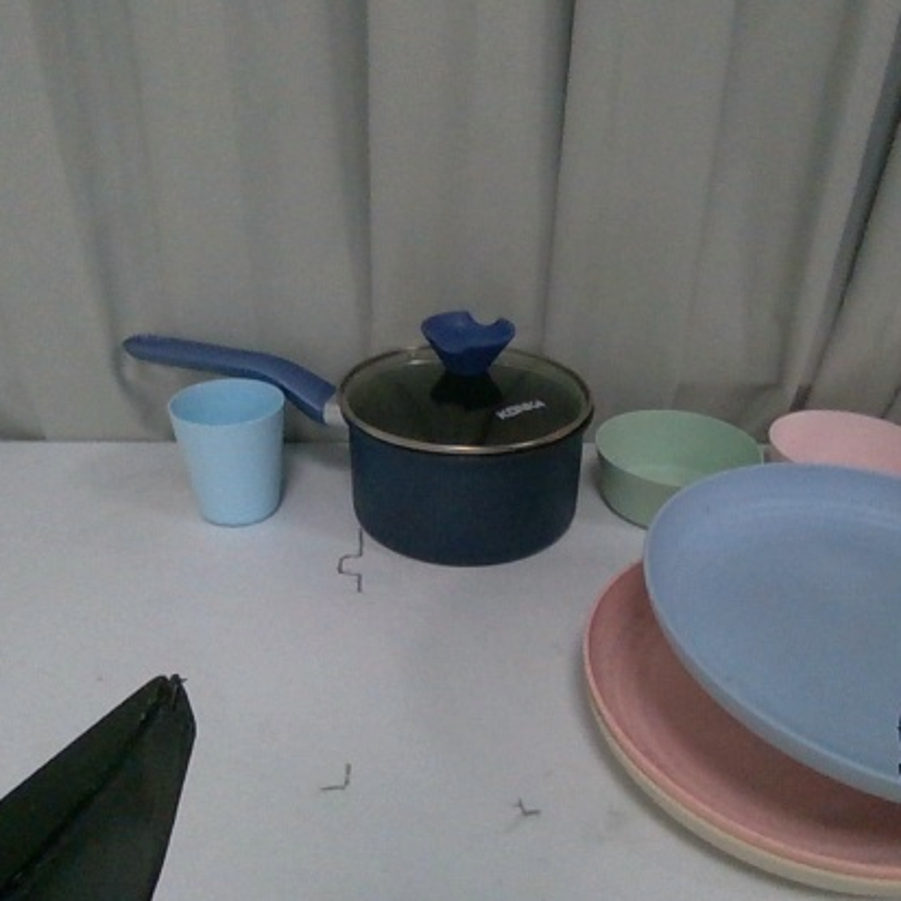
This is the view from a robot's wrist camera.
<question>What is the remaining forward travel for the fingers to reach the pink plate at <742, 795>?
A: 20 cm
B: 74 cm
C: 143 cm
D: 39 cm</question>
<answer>A</answer>
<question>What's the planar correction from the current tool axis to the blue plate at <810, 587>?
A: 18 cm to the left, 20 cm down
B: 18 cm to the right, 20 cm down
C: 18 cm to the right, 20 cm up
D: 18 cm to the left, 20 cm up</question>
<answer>B</answer>
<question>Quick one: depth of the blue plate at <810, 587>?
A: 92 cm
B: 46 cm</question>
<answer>B</answer>
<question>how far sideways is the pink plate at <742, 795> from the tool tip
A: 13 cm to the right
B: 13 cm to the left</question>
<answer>A</answer>
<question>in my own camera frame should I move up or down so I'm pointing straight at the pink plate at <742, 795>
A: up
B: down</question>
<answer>B</answer>
